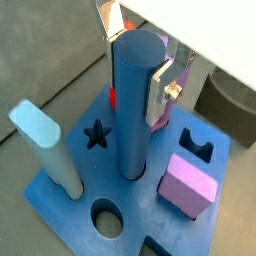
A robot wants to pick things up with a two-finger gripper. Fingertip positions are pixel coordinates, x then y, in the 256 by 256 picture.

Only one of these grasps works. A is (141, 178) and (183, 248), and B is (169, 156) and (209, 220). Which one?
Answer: B

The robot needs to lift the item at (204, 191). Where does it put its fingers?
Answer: [[159, 159], [214, 219]]

